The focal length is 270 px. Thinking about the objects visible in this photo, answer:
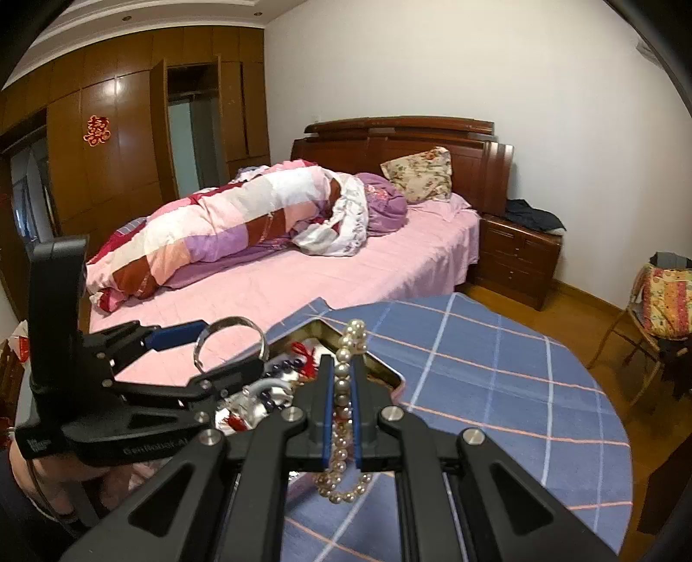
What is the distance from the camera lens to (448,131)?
145.6 cm

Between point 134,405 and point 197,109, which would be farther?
point 197,109

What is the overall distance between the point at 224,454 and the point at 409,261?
3.077ft

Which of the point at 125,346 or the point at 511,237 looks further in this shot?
the point at 511,237

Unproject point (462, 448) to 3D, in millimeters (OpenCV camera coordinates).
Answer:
(36, 44, 61)

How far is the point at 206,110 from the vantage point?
7.578 feet

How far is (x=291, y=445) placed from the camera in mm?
69

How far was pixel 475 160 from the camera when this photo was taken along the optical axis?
1.36m

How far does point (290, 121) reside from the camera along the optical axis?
2.49 metres

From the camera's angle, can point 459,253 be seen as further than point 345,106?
No

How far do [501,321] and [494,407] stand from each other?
0.17 meters

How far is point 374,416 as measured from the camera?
3.11 inches

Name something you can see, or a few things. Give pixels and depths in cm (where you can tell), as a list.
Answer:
- bangle (203, 342)
- tin (385, 372): 28.2 cm
- pearl necklace (341, 388)

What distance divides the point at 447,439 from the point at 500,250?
1628 mm

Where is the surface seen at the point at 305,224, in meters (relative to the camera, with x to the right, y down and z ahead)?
(-0.123, -0.281, 1.021)

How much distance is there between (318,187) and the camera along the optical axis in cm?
101.0

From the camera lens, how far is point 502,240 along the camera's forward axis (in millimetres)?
1330

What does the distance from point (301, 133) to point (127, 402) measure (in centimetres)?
300.0
